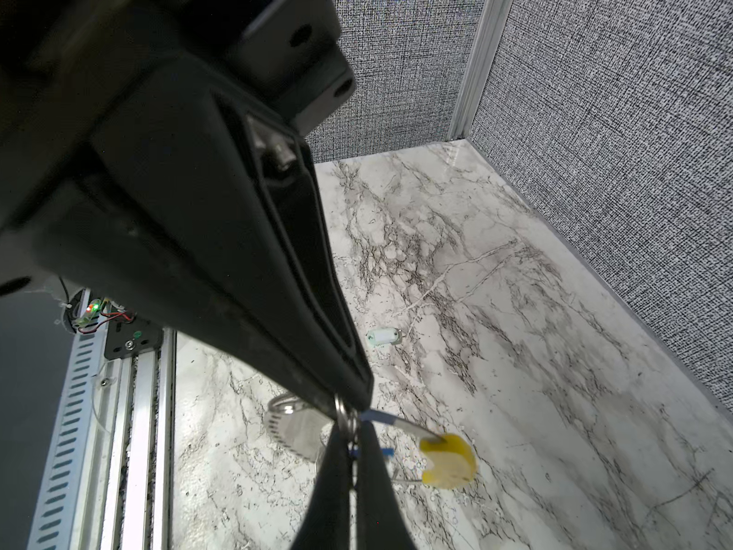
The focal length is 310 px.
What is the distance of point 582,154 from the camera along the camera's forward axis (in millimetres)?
585

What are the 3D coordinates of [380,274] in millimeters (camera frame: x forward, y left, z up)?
(540, -22, 2)

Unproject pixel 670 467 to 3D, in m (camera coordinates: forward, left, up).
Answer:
(0.403, -0.376, -0.222)

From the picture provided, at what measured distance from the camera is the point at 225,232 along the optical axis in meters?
0.06

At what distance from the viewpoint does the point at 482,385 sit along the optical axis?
443 mm

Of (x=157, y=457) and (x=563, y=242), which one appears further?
(x=563, y=242)

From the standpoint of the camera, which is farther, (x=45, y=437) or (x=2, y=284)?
(x=45, y=437)

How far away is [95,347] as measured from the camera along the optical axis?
1.406 feet

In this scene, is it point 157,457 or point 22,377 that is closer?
point 157,457

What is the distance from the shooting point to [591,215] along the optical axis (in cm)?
59.4

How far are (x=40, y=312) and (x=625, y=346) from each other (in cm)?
90.0

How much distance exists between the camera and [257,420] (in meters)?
0.40

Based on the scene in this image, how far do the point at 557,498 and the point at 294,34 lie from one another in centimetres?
48.7

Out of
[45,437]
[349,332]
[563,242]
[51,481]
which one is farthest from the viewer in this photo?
[563,242]

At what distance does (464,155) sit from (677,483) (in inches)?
25.75

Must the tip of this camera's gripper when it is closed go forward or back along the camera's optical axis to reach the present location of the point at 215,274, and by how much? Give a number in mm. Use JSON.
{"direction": "back", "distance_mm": 36}

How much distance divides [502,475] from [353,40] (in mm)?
741

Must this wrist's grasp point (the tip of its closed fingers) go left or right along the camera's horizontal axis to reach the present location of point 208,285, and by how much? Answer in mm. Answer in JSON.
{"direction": "left", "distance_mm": 28}

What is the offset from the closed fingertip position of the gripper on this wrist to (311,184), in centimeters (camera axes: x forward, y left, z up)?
(0.3, 1.4, 7.5)

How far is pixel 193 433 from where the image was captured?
0.38 meters

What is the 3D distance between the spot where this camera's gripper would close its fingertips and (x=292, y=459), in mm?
331

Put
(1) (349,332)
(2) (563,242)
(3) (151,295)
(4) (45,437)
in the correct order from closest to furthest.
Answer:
(3) (151,295) < (1) (349,332) < (4) (45,437) < (2) (563,242)

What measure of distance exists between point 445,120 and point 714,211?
22.50 inches

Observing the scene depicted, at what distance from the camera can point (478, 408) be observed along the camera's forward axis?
1.396 ft

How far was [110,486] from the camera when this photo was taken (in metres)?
0.35

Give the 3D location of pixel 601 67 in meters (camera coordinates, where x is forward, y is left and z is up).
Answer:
(0.519, -0.396, 0.327)

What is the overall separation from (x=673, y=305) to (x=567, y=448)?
0.981ft
